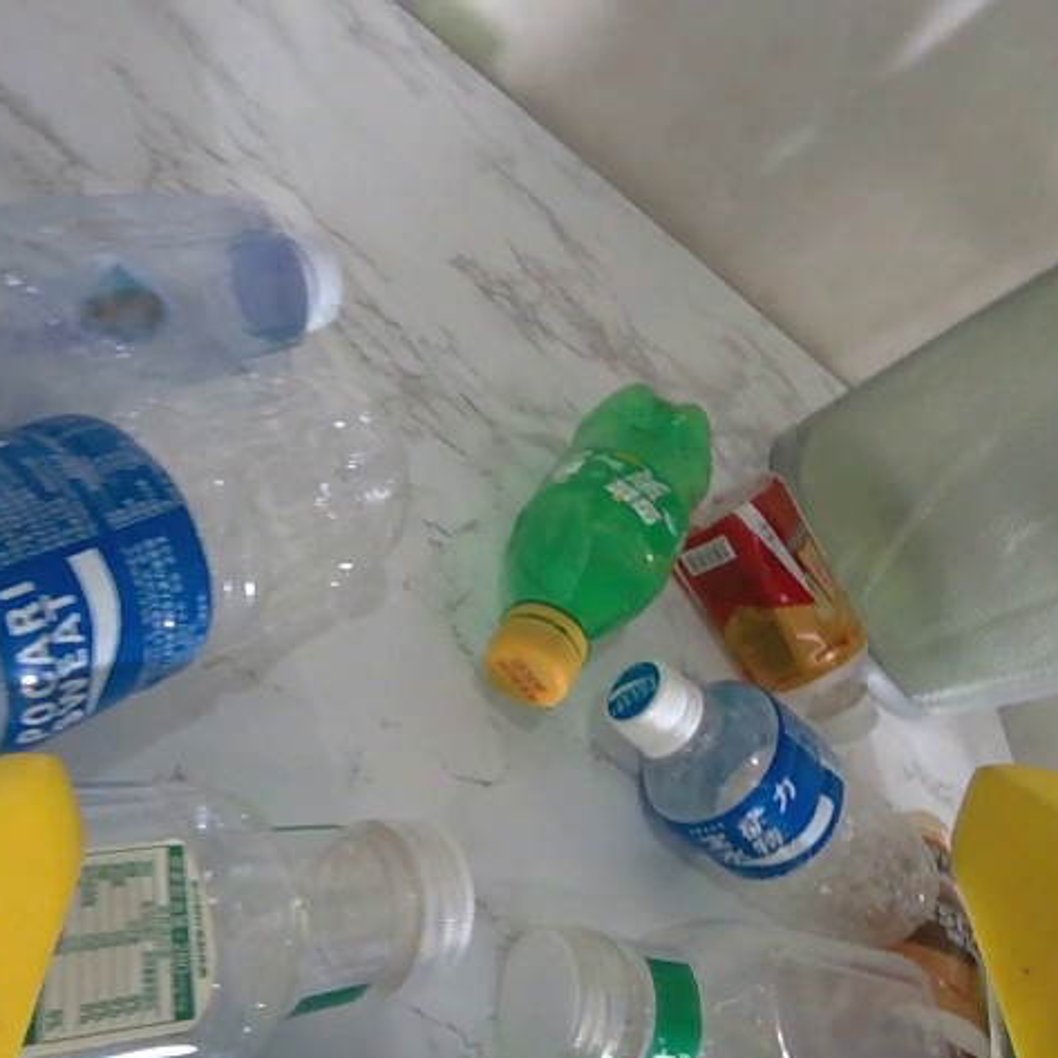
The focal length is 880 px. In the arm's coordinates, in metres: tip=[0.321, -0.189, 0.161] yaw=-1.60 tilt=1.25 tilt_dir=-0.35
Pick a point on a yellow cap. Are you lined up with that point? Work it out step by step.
Yellow cap: at (535, 656)
Where the gripper would land, going straight down: (148, 917)
Offset right in the image: about 0.113 m
Offset up in the image: about 0.096 m
Image right, in the arm's axes = (cos(yaw), sin(yaw)) = (cos(-1.60), sin(-1.60)) = (-0.029, -1.000)
Image up, in the arm's axes = (-sin(yaw), cos(yaw)) = (1.000, -0.029)
Move = offset right * image right + offset up * image up = 0.113 * (-0.029, -1.000) + 0.096 * (1.000, -0.029) = (0.093, -0.116) m
Target = tip + move = (0.321, -0.189) + (0.093, -0.116) = (0.414, -0.305) m
Length of the move = sqrt(0.093^2 + (-0.116)^2) = 0.149 m
Lined up (within 0.02 m)? 0.149 >= 0.02, so no
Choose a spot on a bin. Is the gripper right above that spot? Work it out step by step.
Bin: at (1014, 526)
Where the gripper would land, going straight down: (148, 917)
Offset right in the image: about 0.362 m
Offset up in the image: about 0.225 m
Image right, in the arm's axes = (cos(yaw), sin(yaw)) = (cos(-1.60), sin(-1.60)) = (-0.029, -1.000)
Image up, in the arm's axes = (-sin(yaw), cos(yaw)) = (1.000, -0.029)
Move = offset right * image right + offset up * image up = 0.362 * (-0.029, -1.000) + 0.225 * (1.000, -0.029) = (0.215, -0.369) m
Target = tip + move = (0.321, -0.189) + (0.215, -0.369) = (0.536, -0.558) m
Length of the move = sqrt(0.215^2 + (-0.369)^2) = 0.427 m
Lined up (within 0.02 m)? 0.427 >= 0.02, so no
